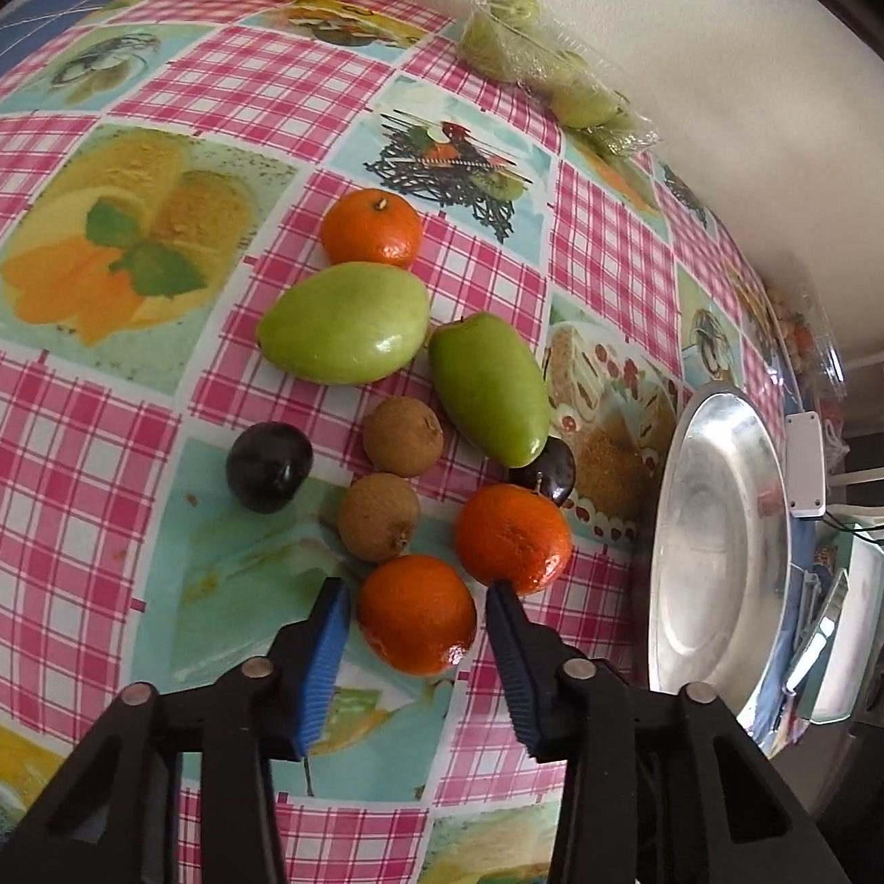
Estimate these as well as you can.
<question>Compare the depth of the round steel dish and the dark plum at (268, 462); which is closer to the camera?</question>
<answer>the dark plum</answer>
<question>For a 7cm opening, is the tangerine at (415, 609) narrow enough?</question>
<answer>yes</answer>
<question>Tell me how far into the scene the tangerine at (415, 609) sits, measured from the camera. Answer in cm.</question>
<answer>roughly 11cm</answer>
